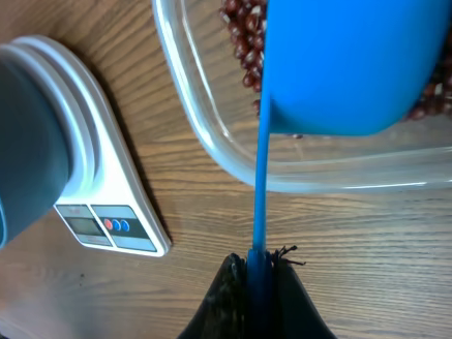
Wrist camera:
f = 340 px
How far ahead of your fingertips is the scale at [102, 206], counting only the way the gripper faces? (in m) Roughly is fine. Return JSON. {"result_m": 0.20}
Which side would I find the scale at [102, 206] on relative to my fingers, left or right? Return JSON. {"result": "left"}
